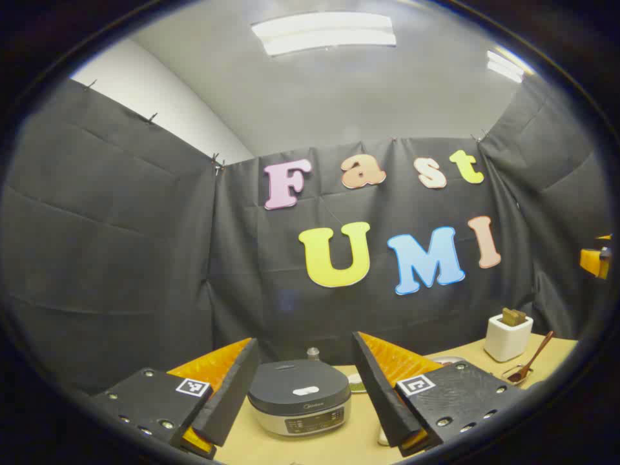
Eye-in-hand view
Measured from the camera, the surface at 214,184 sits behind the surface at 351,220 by 25.6 cm.
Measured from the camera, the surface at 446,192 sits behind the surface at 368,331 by 14.7 cm.
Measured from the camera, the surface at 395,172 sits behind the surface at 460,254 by 23.3 cm.
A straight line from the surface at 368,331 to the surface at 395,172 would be 92.4 cm long.
